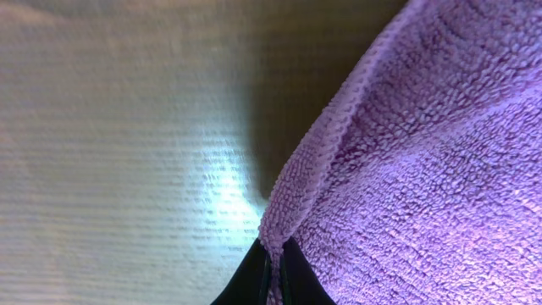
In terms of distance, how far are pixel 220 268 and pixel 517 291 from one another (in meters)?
0.116

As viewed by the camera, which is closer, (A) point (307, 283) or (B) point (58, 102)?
(A) point (307, 283)

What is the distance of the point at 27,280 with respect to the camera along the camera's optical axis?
14.1cm

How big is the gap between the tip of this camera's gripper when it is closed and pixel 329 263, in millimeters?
23

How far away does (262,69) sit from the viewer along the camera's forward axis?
95 mm

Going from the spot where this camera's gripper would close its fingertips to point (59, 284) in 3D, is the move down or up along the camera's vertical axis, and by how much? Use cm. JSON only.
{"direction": "down", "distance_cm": 3.4}

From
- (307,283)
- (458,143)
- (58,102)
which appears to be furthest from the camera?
(58,102)

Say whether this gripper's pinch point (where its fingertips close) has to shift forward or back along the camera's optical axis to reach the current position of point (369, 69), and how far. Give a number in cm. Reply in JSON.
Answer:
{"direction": "back", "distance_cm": 1.8}

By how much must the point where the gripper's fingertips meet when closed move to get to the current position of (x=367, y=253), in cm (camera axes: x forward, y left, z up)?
(0.2, -3.4, -0.2)

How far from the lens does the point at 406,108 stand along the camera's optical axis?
79 mm

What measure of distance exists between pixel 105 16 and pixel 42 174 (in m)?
0.075

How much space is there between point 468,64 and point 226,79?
0.241 ft

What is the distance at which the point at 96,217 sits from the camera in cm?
12.3

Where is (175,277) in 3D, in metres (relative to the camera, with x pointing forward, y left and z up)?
(0.129, 0.046, -0.059)

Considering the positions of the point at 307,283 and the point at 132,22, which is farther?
the point at 132,22

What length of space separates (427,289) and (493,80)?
0.074 meters

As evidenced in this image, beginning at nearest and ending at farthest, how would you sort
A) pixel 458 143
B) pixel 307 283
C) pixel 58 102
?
pixel 307 283, pixel 458 143, pixel 58 102

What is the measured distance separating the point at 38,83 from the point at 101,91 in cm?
2.6

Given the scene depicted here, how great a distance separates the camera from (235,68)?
9.5 cm

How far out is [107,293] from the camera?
138 millimetres

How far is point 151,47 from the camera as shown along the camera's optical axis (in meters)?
0.096

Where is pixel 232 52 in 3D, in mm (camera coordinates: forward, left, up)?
(94, 14, 34)

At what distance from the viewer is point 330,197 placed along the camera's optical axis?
91 millimetres

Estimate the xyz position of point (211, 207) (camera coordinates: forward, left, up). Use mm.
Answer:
(114, 26, -23)

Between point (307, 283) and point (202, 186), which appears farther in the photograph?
point (202, 186)

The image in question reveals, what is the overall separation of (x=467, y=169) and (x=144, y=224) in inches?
4.96

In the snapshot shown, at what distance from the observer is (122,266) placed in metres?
0.131
